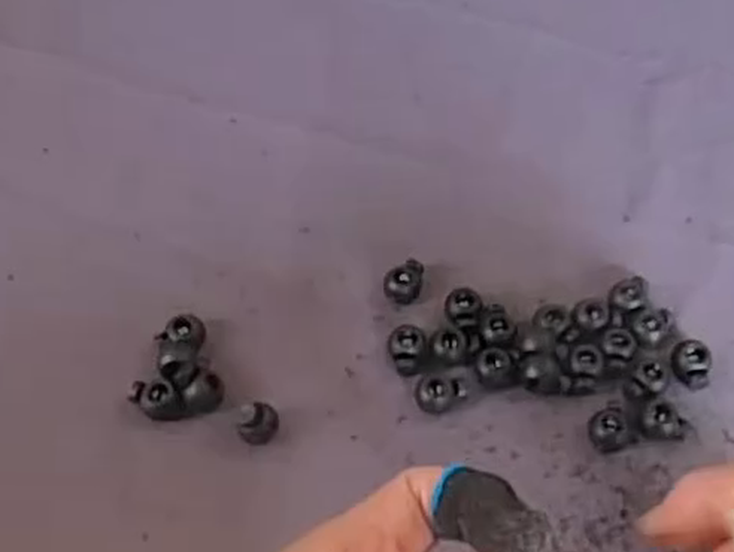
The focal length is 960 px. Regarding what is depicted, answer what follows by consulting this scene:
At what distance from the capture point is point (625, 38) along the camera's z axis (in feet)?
1.737

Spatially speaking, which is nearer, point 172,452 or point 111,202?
point 172,452

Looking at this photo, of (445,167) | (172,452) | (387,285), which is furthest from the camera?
(445,167)

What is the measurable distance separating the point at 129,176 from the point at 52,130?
0.052 metres

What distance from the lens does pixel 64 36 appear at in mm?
503

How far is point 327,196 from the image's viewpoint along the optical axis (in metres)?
0.437

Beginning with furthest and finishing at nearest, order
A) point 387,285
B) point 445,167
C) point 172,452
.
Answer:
1. point 445,167
2. point 387,285
3. point 172,452

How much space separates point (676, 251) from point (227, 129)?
0.704 ft

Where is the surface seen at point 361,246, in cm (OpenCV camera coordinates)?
(-0.2, -1.3, 42.1)

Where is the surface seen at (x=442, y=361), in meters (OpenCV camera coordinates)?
(0.030, 0.034, 0.377)

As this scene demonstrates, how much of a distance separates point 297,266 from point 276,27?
163 millimetres

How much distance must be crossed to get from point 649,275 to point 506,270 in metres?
0.062

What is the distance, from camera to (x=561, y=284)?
16.22 inches

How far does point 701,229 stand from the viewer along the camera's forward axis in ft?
1.402

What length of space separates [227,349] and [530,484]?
0.425ft

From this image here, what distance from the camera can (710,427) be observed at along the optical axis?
14.40 inches

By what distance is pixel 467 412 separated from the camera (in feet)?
1.224

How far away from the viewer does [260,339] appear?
15.40 inches

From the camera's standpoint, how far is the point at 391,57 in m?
0.490

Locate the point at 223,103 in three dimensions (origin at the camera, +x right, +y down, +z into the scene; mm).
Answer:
(-70, -84, 470)

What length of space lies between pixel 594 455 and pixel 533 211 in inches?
4.86

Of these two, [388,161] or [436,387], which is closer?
[436,387]

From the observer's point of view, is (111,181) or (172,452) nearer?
(172,452)
